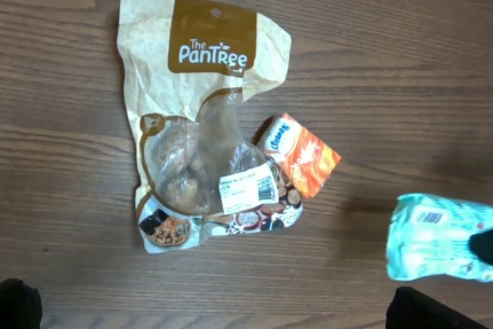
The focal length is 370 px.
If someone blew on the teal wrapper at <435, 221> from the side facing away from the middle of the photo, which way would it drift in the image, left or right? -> left
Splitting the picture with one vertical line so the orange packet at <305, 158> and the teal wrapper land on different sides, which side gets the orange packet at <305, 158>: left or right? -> left
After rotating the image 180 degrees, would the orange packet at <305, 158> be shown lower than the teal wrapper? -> yes
